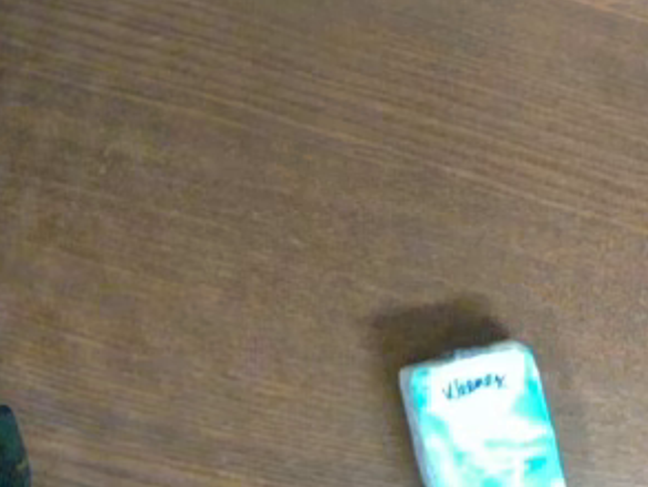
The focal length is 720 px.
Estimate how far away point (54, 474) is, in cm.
28.1
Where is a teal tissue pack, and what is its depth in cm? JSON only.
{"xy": [474, 395], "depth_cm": 28.2}
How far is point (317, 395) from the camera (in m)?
0.301
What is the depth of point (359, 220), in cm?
31.9
